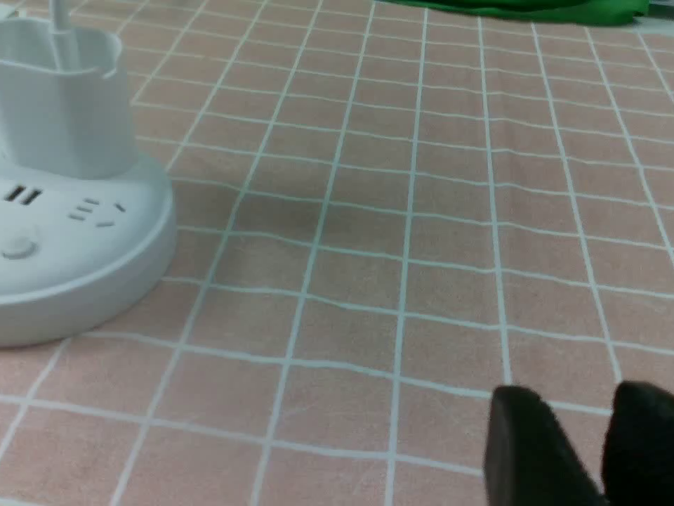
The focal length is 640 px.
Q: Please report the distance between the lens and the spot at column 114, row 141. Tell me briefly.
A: Depth: 290 mm.
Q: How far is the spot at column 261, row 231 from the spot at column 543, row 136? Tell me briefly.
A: It comes to 198 mm.
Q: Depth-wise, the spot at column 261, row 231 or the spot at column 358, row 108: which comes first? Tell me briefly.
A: Should be the spot at column 261, row 231.
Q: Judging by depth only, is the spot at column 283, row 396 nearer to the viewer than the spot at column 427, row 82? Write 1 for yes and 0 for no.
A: 1
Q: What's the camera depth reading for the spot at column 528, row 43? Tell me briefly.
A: Its depth is about 499 mm.
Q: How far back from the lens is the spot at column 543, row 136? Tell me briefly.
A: It's 406 mm away.
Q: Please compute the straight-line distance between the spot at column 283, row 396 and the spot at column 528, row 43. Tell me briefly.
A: roughly 371 mm
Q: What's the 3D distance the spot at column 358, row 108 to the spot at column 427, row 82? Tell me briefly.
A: 64 mm or so.
